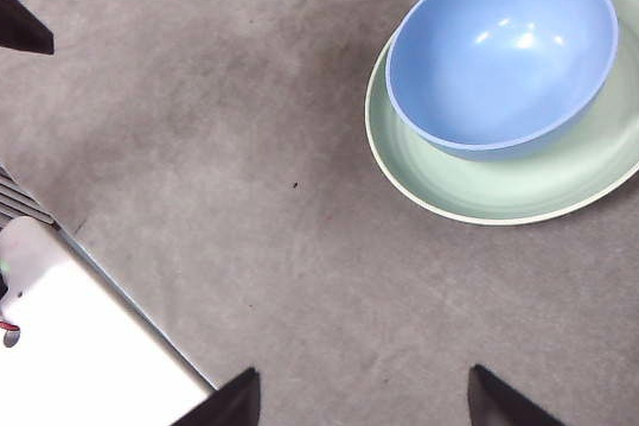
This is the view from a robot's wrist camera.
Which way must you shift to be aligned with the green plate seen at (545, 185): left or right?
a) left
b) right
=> b
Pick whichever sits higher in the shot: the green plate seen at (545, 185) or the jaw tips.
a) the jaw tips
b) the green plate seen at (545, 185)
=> b
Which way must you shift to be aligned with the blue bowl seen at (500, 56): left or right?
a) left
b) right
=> b
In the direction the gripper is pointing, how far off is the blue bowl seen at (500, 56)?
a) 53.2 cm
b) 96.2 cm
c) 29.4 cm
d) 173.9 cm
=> c
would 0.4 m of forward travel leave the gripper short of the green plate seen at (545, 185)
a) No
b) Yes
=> a
